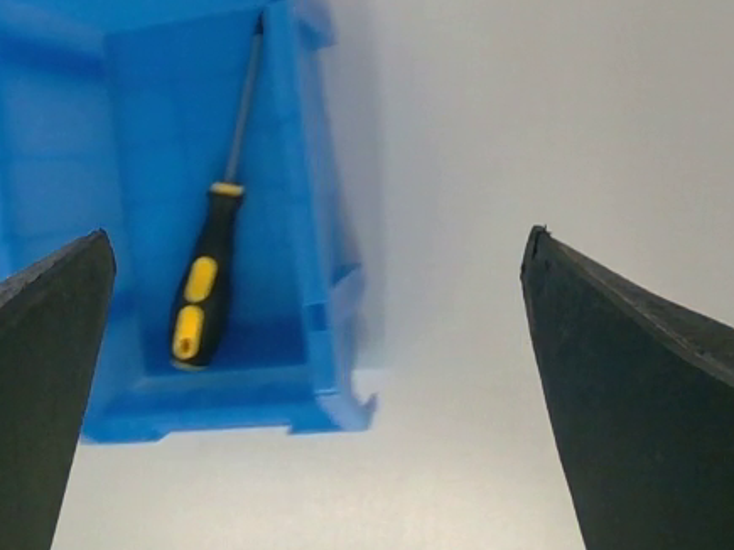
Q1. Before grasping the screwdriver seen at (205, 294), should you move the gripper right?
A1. No

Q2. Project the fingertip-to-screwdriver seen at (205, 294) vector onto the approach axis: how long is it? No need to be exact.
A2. 111 millimetres from the fingertips.

